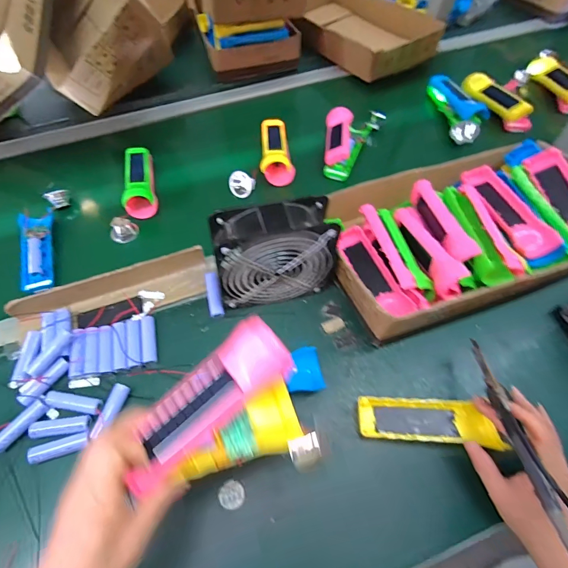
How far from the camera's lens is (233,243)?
0.381 m

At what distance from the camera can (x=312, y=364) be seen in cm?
45.6

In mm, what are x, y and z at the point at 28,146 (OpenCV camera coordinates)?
(-505, -271, 632)

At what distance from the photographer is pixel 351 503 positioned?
1.324 feet

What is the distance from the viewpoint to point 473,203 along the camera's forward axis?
0.514 m

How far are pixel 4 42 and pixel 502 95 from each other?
3.106ft

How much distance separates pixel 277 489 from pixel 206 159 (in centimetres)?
81.6

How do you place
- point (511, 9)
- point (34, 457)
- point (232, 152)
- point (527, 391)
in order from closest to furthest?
point (34, 457), point (527, 391), point (232, 152), point (511, 9)

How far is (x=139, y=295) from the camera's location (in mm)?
493

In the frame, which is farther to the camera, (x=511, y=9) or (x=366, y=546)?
(x=511, y=9)

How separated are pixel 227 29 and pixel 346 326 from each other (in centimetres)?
68.5

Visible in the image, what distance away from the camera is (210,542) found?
38.3 centimetres

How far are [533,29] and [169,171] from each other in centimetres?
110.2

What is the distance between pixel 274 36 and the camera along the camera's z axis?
78.0cm

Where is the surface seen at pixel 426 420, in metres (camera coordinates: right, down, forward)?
(0.163, 0.158, 0.430)

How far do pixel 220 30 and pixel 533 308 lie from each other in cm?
78.6

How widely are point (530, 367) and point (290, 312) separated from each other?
0.314 m

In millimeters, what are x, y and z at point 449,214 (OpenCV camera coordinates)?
(219, -94, 492)

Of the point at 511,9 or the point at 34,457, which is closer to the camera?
the point at 34,457

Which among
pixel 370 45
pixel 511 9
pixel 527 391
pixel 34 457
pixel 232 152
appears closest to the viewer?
pixel 34 457

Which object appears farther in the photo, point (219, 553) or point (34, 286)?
point (34, 286)

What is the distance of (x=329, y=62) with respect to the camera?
2.932ft

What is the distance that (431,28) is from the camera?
814 millimetres
